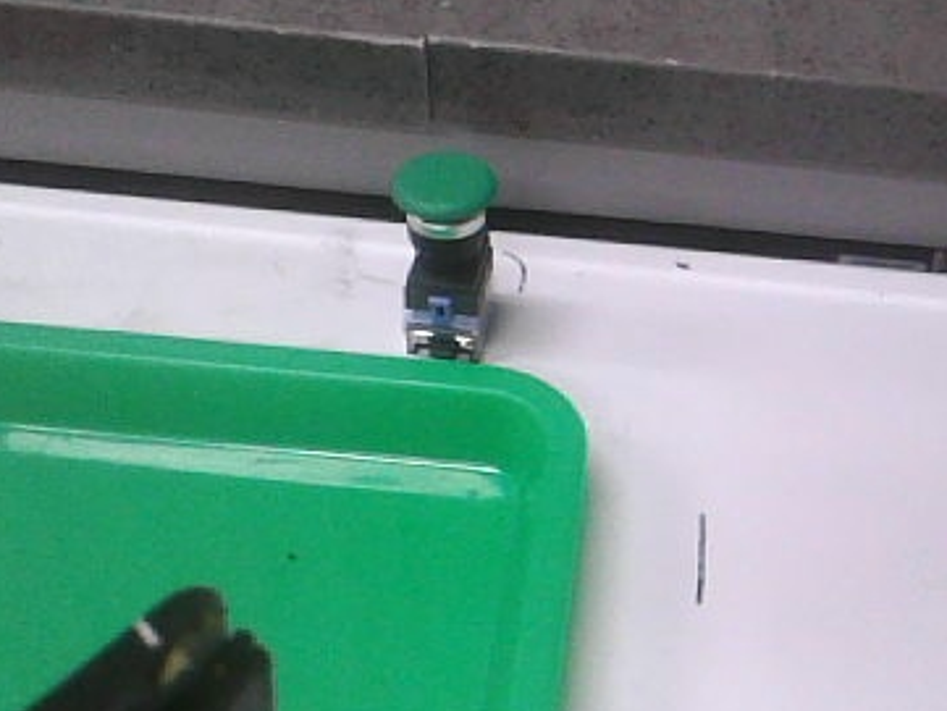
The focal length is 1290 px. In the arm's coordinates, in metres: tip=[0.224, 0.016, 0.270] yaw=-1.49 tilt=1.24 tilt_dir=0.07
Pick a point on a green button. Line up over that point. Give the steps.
Green button: at (442, 184)
Spot straight below the gripper: below the image
Gap right in the image ≈ -0.060 m
Gap up in the image ≈ 0.324 m
Image right, in the arm's axes = (cos(yaw), sin(yaw)) = (cos(-1.49), sin(-1.49)) = (0.081, -0.997)
Image up, in the arm's axes = (-sin(yaw), cos(yaw)) = (0.997, 0.081)
Move = gap right · image right + gap up · image up = -0.060 · (0.081, -0.997) + 0.324 · (0.997, 0.081) = (0.318, 0.086) m
New position = tip + move = (0.224, 0.016) + (0.318, 0.086) = (0.542, 0.102) m
Distance to move = √(0.318² + 0.086²) = 0.329 m
Lined up before the move (within 0.02 m)? 0.329 ≥ 0.02, so no
